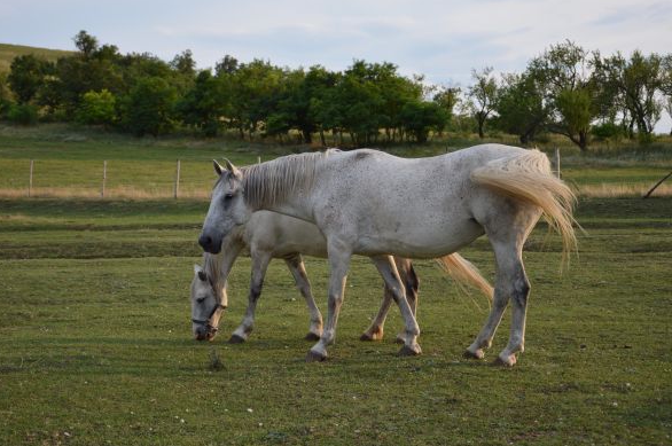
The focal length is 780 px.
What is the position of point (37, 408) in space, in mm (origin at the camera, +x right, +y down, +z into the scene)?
(-2616, 1627, 6866)

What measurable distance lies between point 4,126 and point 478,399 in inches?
3153

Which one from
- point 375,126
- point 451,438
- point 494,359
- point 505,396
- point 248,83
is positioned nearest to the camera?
point 451,438

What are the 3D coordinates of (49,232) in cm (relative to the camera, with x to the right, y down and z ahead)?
(-909, 29, 2490)

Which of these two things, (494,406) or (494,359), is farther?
(494,359)

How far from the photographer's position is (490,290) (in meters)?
10.1

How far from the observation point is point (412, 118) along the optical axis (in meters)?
61.2

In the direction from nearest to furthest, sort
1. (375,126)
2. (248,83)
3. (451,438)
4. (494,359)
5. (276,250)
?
(451,438)
(494,359)
(276,250)
(375,126)
(248,83)

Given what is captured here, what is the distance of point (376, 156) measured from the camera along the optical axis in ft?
29.8

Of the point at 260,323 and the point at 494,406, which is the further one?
the point at 260,323

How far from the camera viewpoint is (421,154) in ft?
178

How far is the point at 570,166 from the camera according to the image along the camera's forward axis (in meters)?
46.6

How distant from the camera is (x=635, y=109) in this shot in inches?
2725

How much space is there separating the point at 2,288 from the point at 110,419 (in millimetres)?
8777

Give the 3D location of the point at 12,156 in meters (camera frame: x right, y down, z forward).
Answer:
(-23.75, -4.88, 57.51)

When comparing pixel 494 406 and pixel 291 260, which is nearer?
pixel 494 406

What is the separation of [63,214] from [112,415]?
982 inches

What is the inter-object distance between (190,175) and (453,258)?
38.2 m

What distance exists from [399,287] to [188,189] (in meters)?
29.0

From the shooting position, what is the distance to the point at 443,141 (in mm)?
61680

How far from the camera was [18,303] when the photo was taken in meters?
13.1

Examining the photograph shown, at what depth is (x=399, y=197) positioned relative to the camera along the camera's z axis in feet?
28.3

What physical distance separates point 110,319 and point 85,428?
5680 millimetres
